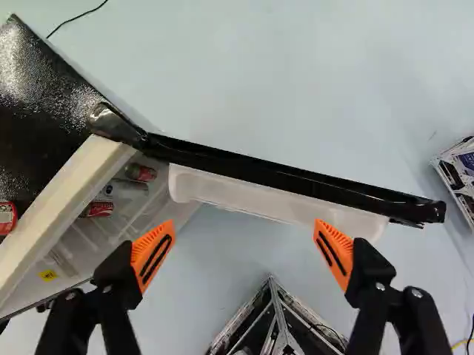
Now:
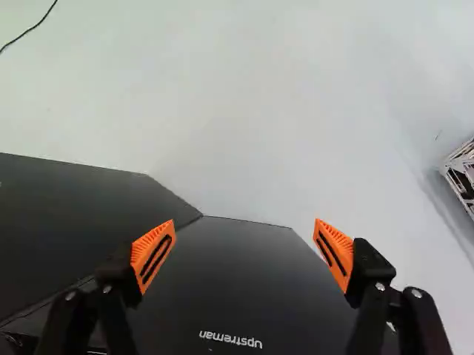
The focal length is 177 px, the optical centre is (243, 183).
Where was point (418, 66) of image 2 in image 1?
[418, 77]
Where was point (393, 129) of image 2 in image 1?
[393, 126]
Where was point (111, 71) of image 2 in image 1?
[156, 54]
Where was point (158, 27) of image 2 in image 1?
[200, 23]
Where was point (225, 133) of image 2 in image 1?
[248, 115]
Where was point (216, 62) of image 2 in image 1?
[246, 56]
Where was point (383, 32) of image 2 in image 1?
[389, 46]
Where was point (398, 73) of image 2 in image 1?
[400, 81]
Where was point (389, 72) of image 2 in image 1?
[392, 79]
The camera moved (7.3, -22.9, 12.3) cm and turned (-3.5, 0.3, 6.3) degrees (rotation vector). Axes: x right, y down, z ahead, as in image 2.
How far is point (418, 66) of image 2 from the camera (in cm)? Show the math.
Match in image 1: (418, 77)
Lens distortion: too large to triangulate
Depth ≈ 95.4 cm
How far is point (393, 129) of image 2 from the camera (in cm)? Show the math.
Match in image 1: (393, 126)
Lens distortion: small
Without the rotation = (393, 126) rotated by (3.5, -0.3, -6.3) degrees = (387, 98)
Shift in y = 98 - 129 = -31 px
Pixels from centre = 98 - 183 = -85 px
Depth = (focal length · move down - pixels from centre · move ahead) / shift = (177 · (-22.9) - (-85) · 12.3) / (-31) = (-4053.3 - (-1045.5)) / (-31) = -3007.8 / (-31) = 97.0 cm
